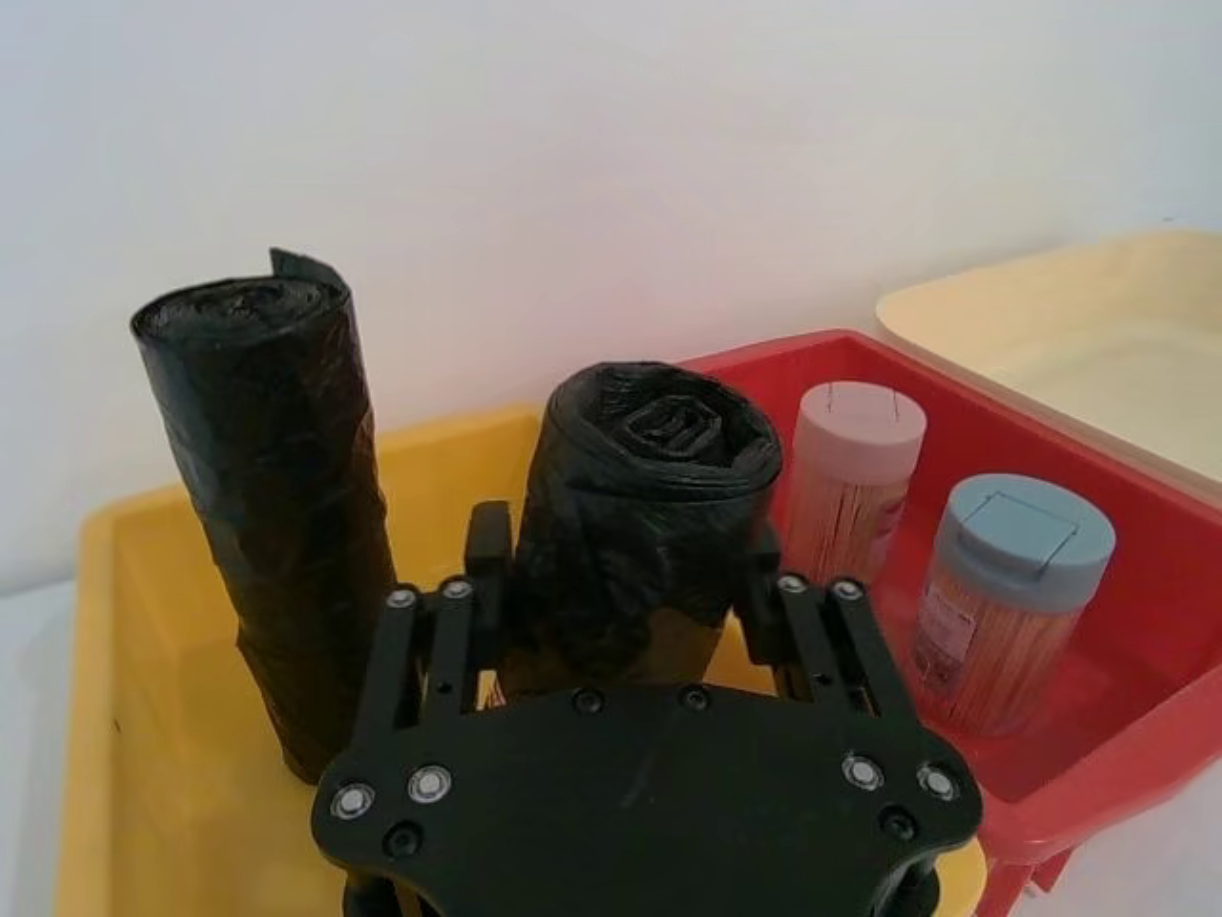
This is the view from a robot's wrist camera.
Prompt: What would the blue-lid jar measure tip to tip? Round it.
Response: about 0.09 m

Prompt: the depth at the blue-lid jar? Round it.
Response: about 0.23 m

